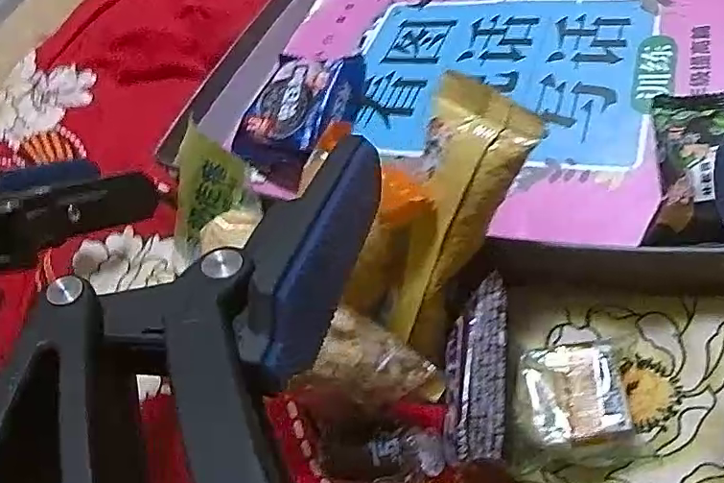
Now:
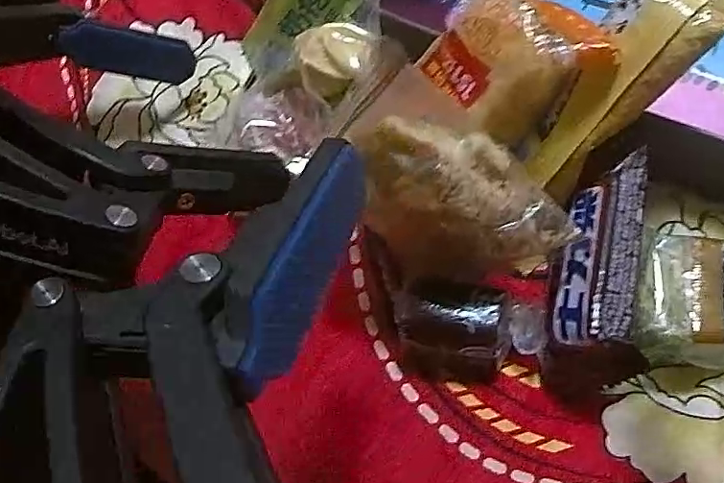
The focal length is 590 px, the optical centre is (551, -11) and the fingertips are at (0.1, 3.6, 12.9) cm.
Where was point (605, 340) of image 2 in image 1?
[473, 462]
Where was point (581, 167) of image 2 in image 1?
[442, 304]
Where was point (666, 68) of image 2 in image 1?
[478, 203]
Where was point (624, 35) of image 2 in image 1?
[433, 181]
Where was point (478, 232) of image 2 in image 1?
[343, 387]
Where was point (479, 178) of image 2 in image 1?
[330, 342]
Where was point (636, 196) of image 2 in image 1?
[495, 320]
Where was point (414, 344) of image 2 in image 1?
[341, 480]
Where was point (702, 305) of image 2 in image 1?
[577, 411]
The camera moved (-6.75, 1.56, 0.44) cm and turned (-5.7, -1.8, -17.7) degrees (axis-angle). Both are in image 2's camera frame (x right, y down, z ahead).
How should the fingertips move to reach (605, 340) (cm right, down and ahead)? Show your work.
In image 1: (473, 462)
Lens distortion: too large to triangulate
Estimated depth ≈ 13.1 cm
Right of the camera ≈ 1.4 cm
Down from the camera ≈ 9.0 cm
From the fingertips = (right, down, depth) - fingertips = (1.4, 9.0, 13.1) - (0.1, 3.6, 12.9) = (1.3, 5.4, 0.2) cm
Would the fingertips close on that exact spot? no
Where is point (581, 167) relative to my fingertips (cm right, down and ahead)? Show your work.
In image 1: (442, 304)
Lens distortion: too large to triangulate
Estimated depth ≈ 17.7 cm
Right of the camera ≈ 0.9 cm
Down from the camera ≈ 5.5 cm
From the fingertips = (right, down, depth) - fingertips = (0.9, 5.5, 17.7) - (0.1, 3.6, 12.9) = (0.8, 1.9, 4.8) cm
Would the fingertips close on that exact spot? no
